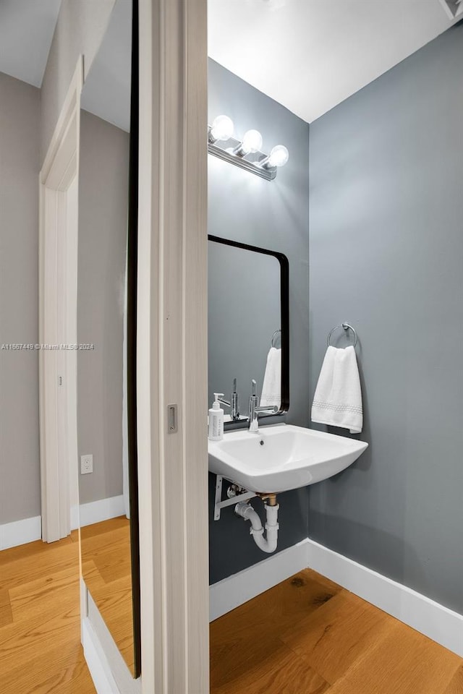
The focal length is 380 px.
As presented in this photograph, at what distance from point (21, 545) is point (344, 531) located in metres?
1.80

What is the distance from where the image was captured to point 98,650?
4.07 ft

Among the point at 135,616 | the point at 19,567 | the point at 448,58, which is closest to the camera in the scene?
the point at 135,616

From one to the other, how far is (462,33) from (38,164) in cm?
216

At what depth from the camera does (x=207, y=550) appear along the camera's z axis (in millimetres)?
919

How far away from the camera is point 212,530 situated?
161cm

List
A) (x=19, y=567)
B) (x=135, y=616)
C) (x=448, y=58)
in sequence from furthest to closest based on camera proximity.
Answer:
1. (x=19, y=567)
2. (x=448, y=58)
3. (x=135, y=616)

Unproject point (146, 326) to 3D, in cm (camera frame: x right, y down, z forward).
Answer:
(-19, -5, 85)

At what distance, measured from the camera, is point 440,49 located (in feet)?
4.96

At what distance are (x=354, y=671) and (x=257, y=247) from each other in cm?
171

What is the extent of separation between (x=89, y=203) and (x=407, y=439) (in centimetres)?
152

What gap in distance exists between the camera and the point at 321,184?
1972 millimetres

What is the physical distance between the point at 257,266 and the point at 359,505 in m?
1.22

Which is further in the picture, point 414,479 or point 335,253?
point 335,253

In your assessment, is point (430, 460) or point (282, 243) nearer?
point (430, 460)

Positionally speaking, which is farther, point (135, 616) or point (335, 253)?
point (335, 253)

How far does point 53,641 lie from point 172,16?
203 centimetres

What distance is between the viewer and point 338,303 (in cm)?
188

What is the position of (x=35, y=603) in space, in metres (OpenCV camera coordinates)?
(-0.87, 1.13, 1.67)

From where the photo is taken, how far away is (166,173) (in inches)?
33.1

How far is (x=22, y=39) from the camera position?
73.4 inches

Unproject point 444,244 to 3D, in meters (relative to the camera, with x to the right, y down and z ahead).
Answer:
(0.84, -0.40, 1.50)

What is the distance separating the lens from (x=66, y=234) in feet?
7.29
